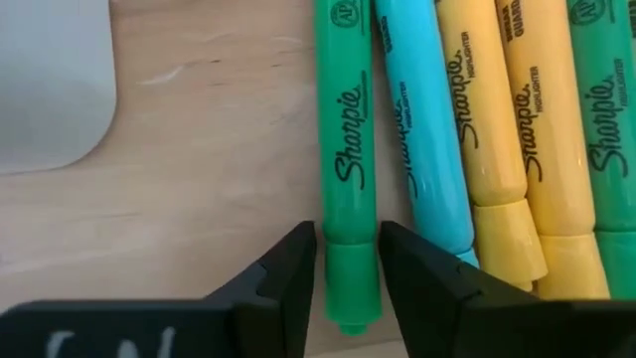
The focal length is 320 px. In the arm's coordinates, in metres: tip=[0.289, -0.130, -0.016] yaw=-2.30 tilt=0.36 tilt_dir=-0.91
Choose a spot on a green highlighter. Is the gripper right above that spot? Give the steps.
Green highlighter: at (346, 149)
Spot straight below the gripper: (350, 238)
Offset right in the picture ≈ -0.003 m
Offset up in the picture ≈ 0.028 m
Picture right, in the arm's axes = (cos(yaw), sin(yaw)) = (cos(-2.30), sin(-2.30)) = (-0.666, -0.746)
Picture up, in the arm's axes = (-sin(yaw), cos(yaw)) = (0.746, -0.666)
Move = offset right * picture right + offset up * picture up = -0.003 * (-0.666, -0.746) + 0.028 * (0.746, -0.666) = (0.023, -0.016) m
New position = tip + move = (0.289, -0.130) + (0.023, -0.016) = (0.312, -0.146) m
Distance to move = sqrt(0.023^2 + (-0.016)^2) = 0.028 m
Lined up (within 0.02 m)? 0.028 >= 0.02, so no
